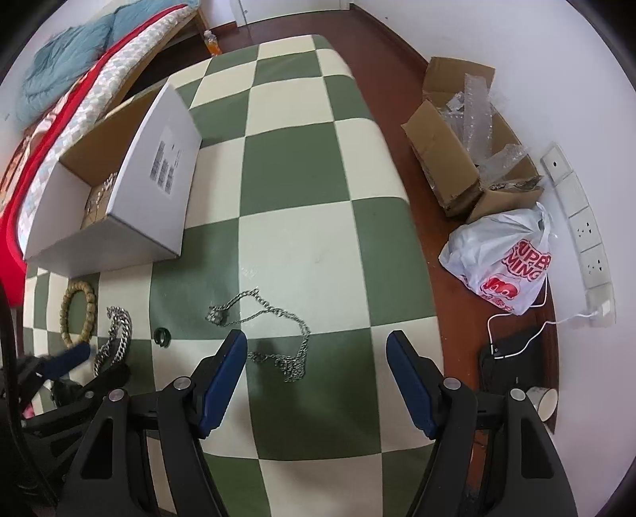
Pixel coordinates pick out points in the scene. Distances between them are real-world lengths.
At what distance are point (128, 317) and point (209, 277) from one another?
8.4 cm

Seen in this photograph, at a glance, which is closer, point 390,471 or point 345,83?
point 390,471

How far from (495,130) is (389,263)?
71.4 cm

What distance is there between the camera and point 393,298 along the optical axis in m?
0.14

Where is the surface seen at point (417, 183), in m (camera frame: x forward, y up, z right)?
(0.642, 0.254, 0.296)

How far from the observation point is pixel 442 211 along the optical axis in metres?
0.61

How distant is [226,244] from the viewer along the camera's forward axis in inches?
6.09

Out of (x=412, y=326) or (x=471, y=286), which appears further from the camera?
(x=471, y=286)

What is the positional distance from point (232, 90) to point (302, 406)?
29.8cm

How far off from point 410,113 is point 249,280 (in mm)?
918

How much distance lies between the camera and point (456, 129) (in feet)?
1.79

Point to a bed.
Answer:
(80,92)

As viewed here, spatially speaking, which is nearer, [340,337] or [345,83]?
[340,337]

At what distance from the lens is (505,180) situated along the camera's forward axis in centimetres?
45.4

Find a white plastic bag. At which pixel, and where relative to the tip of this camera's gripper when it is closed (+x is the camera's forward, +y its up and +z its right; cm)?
(505,263), offset (28.0, 5.2, 40.1)

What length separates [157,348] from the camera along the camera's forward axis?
5.53 inches

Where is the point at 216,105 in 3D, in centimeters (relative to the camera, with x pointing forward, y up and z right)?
(19.9, 17.3, -10.5)

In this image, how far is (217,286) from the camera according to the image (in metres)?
0.15

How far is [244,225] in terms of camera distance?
157mm
